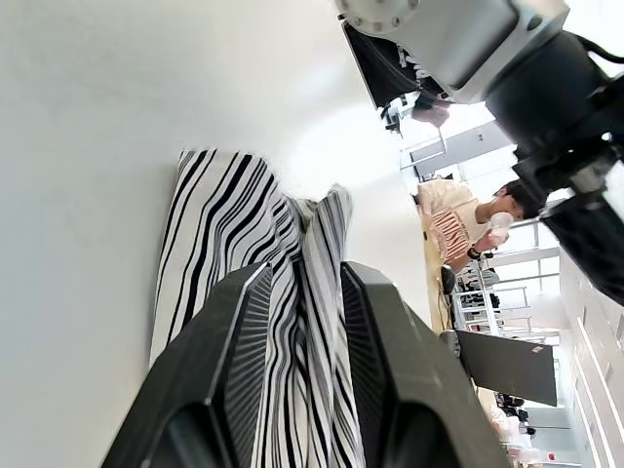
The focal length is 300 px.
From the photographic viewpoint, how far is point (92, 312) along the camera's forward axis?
11.8cm

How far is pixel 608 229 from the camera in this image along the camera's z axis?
13.6cm

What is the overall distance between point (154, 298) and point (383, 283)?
0.111 metres

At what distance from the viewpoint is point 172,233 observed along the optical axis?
0.150 metres

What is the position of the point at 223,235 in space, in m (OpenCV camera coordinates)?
(-0.050, -0.010, 0.171)

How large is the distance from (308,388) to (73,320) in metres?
0.136

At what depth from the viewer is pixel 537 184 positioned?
0.529 feet

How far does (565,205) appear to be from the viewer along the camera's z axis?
147 millimetres

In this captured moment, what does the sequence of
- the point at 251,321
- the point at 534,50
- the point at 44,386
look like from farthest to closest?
the point at 534,50 > the point at 44,386 > the point at 251,321

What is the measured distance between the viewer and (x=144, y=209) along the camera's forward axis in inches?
5.67

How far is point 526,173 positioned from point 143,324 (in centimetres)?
21.2

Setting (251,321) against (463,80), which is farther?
(463,80)

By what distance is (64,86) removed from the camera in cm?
12.7

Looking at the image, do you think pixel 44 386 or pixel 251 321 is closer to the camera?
pixel 251 321

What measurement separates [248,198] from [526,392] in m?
1.102

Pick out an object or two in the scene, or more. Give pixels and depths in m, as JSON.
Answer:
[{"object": "striped cloth", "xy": [219, 253], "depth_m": 0.166}]

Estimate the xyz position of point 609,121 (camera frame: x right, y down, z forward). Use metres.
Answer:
(0.141, -0.062, 0.136)

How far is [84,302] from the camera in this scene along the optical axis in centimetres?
11.7
